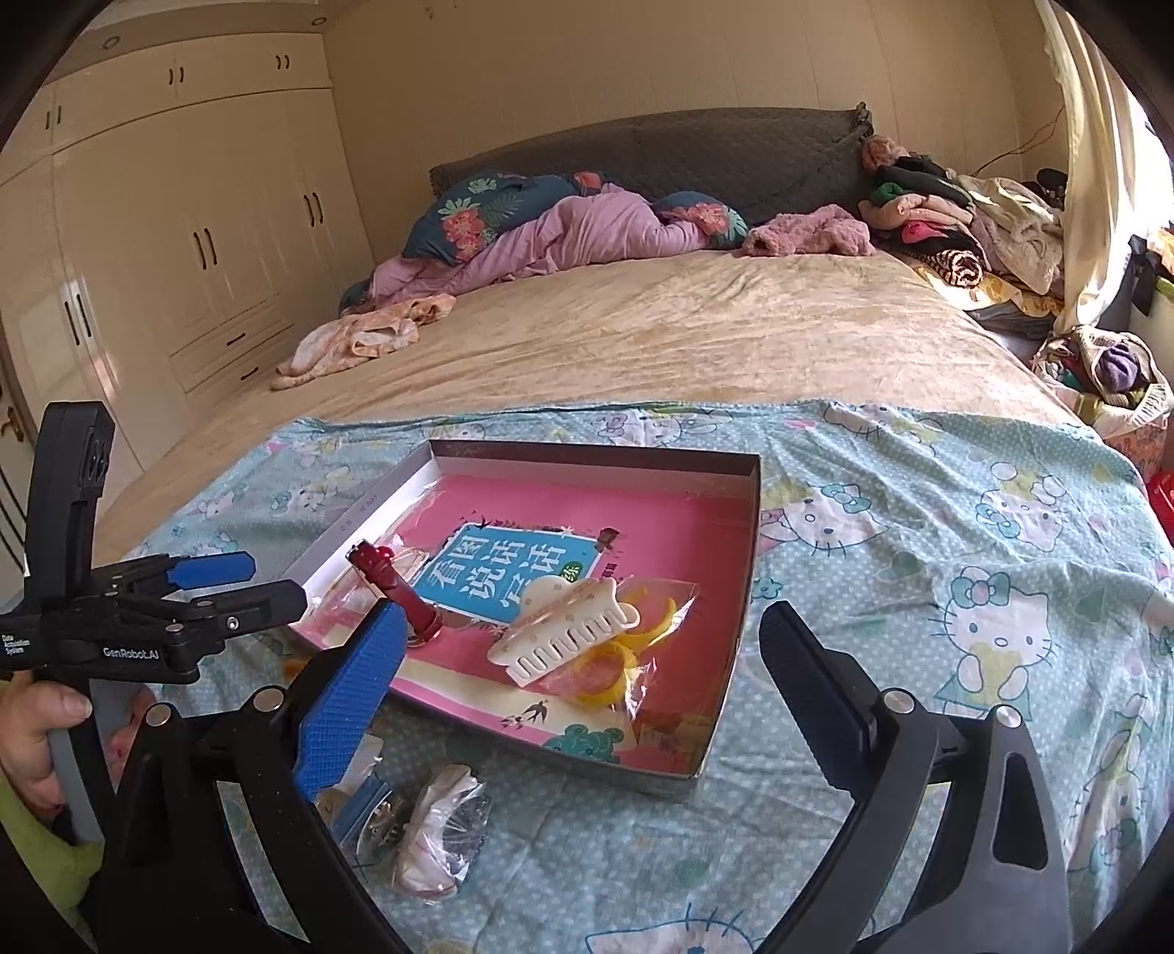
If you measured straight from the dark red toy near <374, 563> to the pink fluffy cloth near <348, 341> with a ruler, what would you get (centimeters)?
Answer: 98.9 centimeters.
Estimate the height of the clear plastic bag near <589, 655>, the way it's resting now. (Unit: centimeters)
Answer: 4.4 centimeters.
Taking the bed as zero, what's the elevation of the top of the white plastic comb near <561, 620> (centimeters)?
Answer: 4.7 centimeters.
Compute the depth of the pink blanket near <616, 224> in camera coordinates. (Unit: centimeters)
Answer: 127.9 centimeters.
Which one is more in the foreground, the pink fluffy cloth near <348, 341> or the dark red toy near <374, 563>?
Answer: The dark red toy.
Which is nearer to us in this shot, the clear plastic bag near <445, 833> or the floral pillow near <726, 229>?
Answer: The clear plastic bag.
